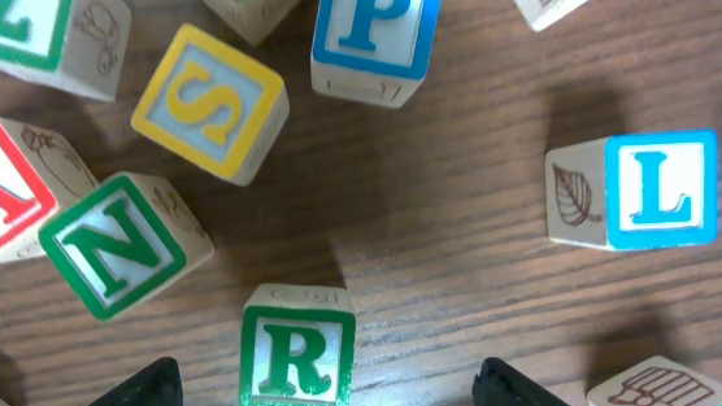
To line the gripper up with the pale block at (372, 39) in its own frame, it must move 7.0 cm up.
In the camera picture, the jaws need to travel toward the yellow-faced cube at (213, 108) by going up.
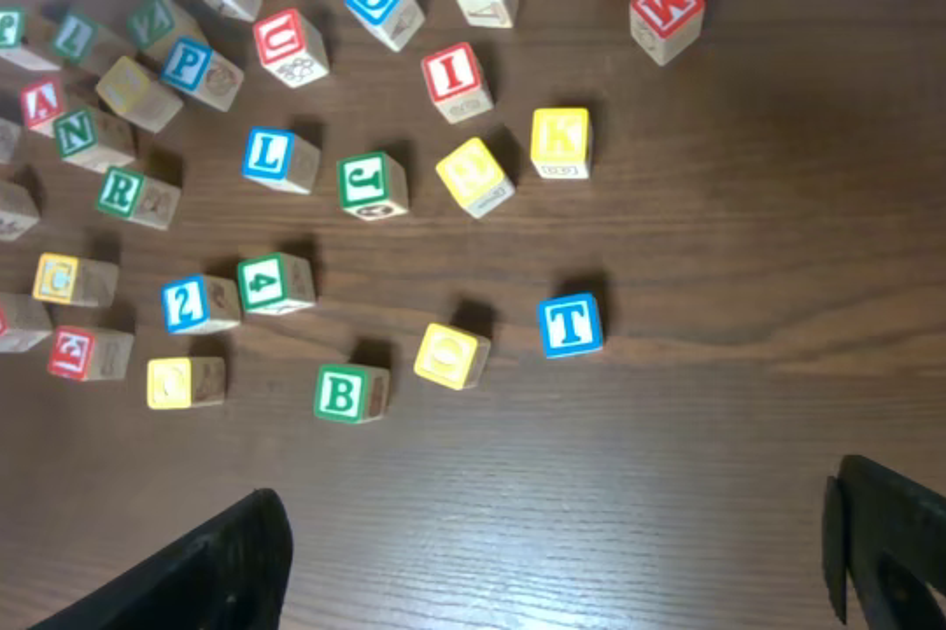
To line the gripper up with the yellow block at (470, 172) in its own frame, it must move 1.0 cm up.
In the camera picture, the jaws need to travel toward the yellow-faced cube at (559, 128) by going up.
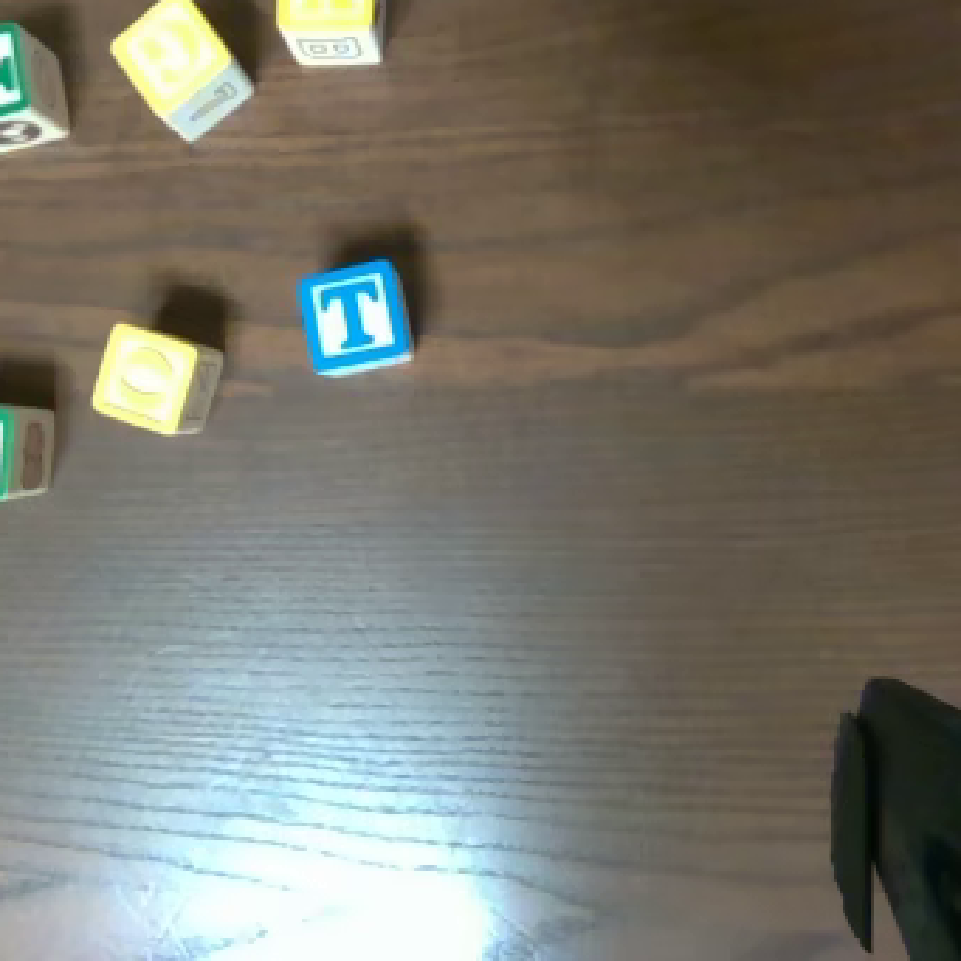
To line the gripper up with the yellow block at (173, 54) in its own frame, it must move 6.5 cm up.
